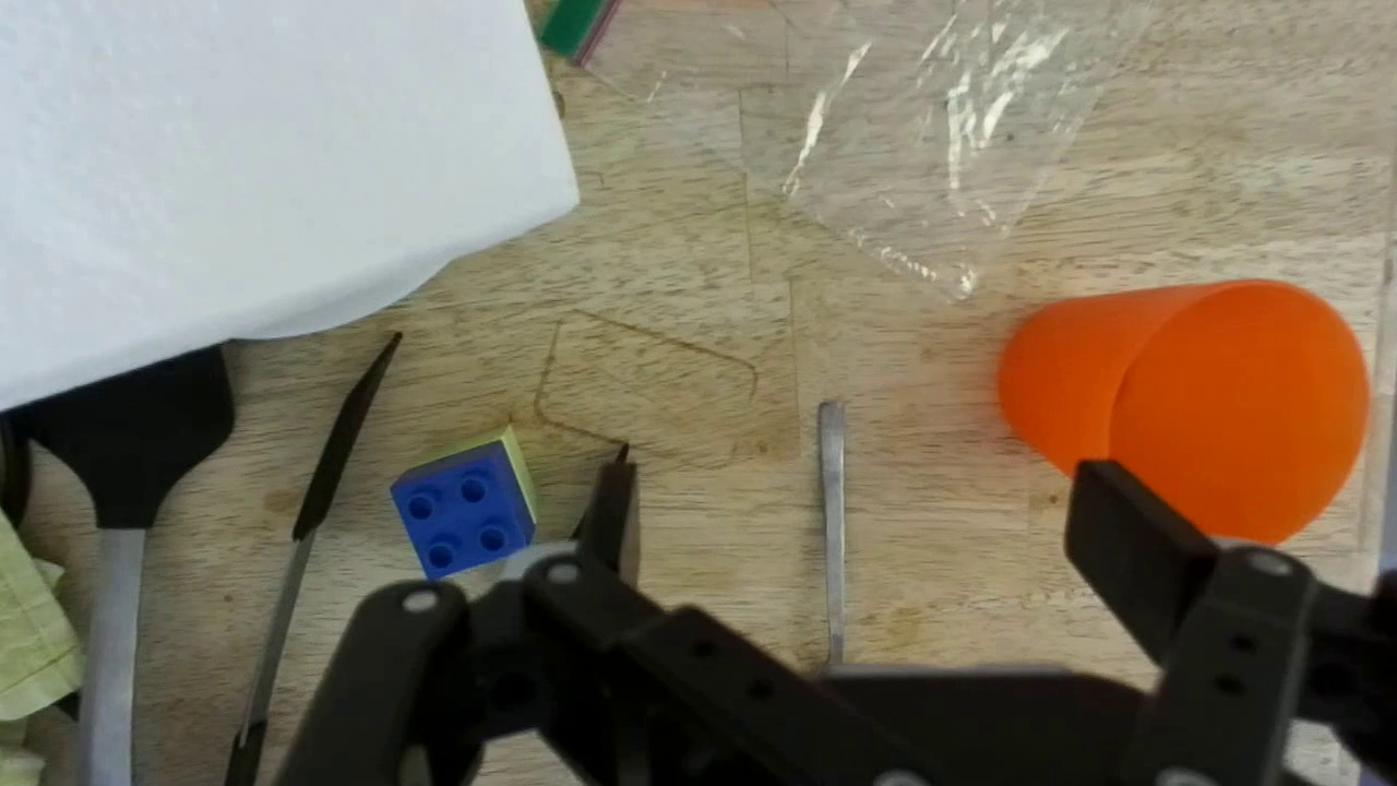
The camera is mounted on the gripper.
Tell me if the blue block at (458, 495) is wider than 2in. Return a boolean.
false
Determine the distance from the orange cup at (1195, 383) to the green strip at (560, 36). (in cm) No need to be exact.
Around 23cm, point to point.
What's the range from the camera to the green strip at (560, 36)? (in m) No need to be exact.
The camera is 0.25m from the green strip at (560, 36).
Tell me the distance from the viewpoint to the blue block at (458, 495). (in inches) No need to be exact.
9in from the camera.
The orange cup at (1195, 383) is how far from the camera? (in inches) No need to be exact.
About 10in from the camera.
